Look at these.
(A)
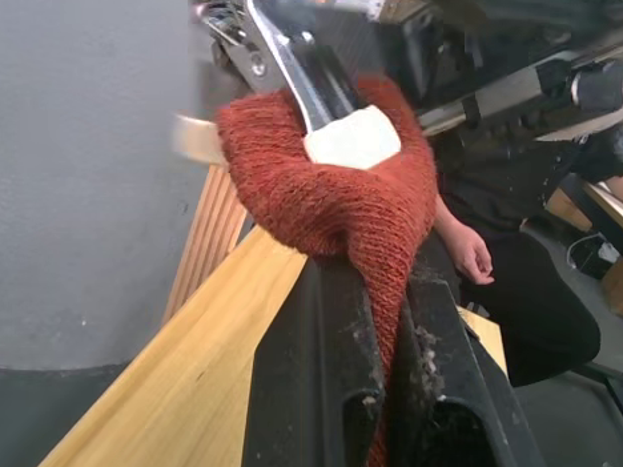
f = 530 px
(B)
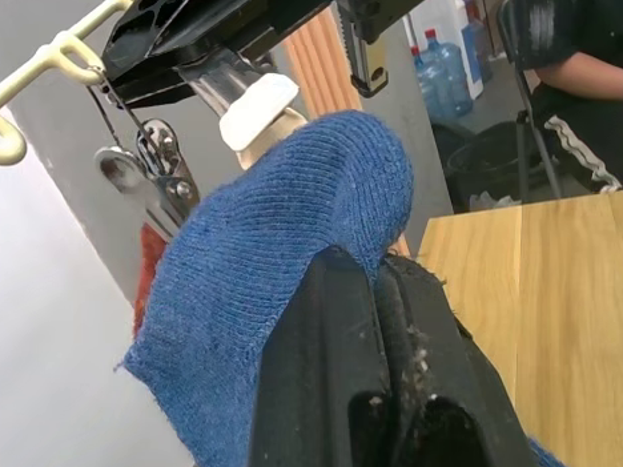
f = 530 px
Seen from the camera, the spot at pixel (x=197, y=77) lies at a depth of 5.2 in.
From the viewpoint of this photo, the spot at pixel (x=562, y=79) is 35.3 in away.
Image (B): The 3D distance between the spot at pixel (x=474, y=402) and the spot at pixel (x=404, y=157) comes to 2.3 in.
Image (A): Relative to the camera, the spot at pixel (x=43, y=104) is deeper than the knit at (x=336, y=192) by 21.9 in.
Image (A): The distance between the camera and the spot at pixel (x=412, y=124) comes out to 3.8 in.
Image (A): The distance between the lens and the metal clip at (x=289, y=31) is 4.0 in.
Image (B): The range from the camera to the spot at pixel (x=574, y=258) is 17.9 in.
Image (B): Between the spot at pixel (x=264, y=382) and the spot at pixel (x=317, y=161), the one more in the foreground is the spot at pixel (x=264, y=382).
